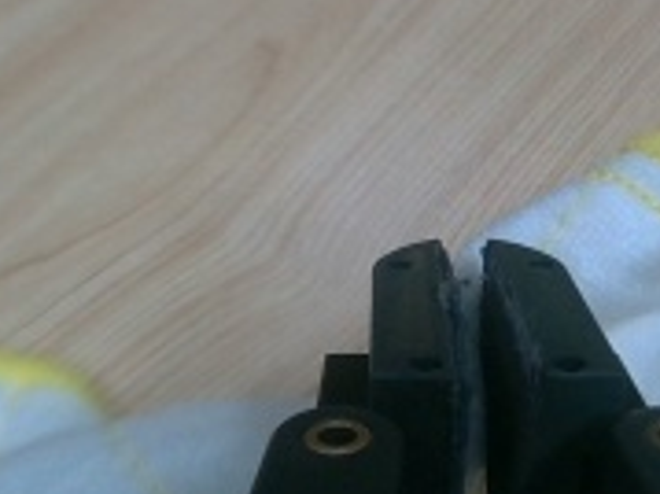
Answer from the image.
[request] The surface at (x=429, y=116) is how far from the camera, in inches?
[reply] 8.1 inches
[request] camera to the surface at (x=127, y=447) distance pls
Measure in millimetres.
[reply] 166 millimetres
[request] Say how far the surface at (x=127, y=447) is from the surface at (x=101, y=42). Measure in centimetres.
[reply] 11.5 centimetres
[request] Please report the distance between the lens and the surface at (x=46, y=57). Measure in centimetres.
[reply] 22.4 centimetres
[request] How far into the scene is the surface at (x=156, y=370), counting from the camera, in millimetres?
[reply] 176 millimetres
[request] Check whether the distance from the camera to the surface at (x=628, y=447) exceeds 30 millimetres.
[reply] yep
